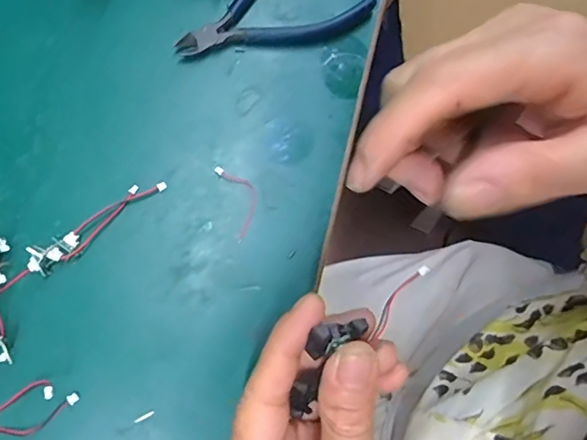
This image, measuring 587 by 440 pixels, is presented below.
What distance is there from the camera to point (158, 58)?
0.29 m

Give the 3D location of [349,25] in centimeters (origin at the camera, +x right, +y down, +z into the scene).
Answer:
(3.4, -11.7, 31.2)

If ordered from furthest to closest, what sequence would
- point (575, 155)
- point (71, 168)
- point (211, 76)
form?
1. point (211, 76)
2. point (71, 168)
3. point (575, 155)

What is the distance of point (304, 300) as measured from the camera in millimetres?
214

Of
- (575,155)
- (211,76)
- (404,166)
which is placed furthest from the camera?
(211,76)

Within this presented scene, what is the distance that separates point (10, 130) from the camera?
26.8cm

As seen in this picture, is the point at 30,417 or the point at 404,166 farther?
the point at 30,417

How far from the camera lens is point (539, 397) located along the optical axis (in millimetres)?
324

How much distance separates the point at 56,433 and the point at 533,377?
27.4 centimetres

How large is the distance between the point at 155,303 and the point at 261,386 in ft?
0.28

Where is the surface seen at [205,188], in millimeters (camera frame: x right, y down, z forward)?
(-48, -17, 280)

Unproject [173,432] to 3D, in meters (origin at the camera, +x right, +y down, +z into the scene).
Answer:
(-0.059, 0.105, 0.254)

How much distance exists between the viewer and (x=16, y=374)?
244mm

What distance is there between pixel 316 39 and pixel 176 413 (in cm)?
22.3

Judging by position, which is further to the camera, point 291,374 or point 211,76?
point 211,76

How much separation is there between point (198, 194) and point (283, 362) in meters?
0.11

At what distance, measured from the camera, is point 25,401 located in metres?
0.24

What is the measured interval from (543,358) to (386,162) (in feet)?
0.73

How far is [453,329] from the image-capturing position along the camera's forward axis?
46.5 centimetres

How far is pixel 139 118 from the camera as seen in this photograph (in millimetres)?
280

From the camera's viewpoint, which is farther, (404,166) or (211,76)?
(211,76)

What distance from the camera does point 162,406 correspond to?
0.26 m

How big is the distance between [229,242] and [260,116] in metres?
0.08
